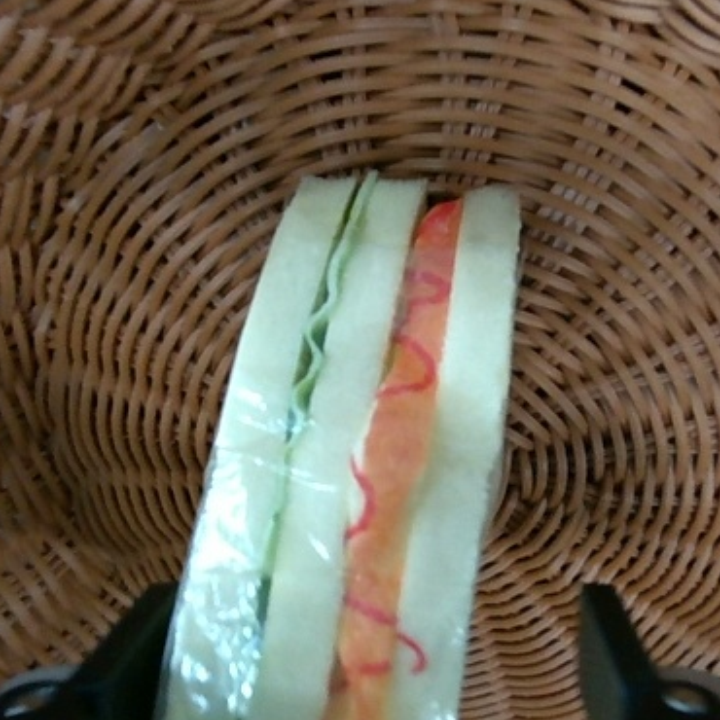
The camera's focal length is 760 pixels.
Q: What's the move from fingertips to the sandwich at (360, 526), per gripper axis?
A: 2 millimetres to the left; 31 millimetres up; 32 millimetres back
